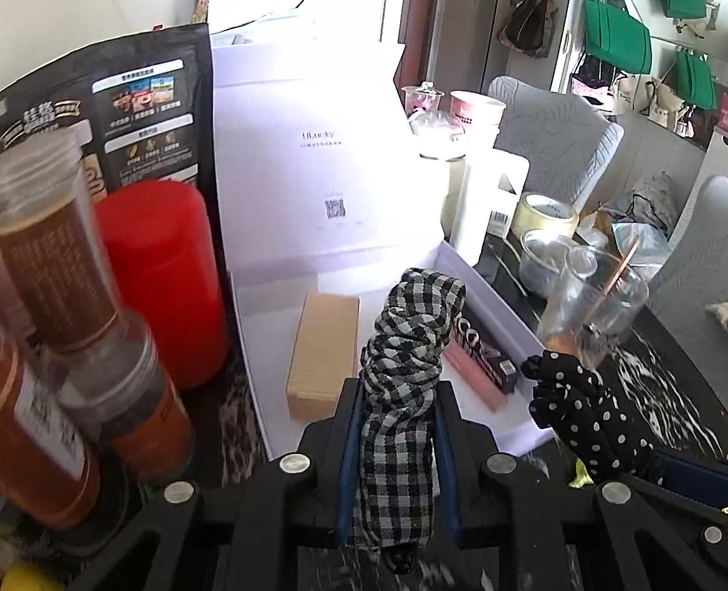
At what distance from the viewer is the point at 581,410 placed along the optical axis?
4.46 inches

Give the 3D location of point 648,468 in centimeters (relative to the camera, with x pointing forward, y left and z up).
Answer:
(10.2, -10.4, -6.5)

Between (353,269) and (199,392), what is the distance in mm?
189

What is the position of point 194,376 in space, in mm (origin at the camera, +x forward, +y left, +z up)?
(288, 140, -66)

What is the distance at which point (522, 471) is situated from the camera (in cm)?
7.3

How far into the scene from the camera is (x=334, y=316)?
0.973 ft

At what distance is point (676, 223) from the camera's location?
1.44m

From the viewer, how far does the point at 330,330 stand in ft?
0.93

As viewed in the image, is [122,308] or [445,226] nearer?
[122,308]

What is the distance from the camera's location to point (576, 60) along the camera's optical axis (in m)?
1.47

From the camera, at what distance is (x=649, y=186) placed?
1.59m

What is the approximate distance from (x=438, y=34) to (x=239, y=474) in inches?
152.67

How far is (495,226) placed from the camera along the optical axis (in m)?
0.53

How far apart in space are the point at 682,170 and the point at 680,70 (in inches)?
27.30

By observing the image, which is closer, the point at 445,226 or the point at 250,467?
the point at 250,467

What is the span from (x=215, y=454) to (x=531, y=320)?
0.34 meters

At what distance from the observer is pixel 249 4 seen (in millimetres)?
715

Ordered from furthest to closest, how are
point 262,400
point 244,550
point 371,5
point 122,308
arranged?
point 371,5, point 262,400, point 122,308, point 244,550

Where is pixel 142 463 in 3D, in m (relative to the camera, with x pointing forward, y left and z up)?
(0.199, 0.144, -0.107)

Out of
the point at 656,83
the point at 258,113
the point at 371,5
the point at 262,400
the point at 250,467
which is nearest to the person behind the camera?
the point at 250,467

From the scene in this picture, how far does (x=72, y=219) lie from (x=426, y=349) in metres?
0.16

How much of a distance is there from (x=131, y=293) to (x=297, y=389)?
0.420 ft

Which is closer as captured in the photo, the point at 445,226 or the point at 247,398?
the point at 247,398
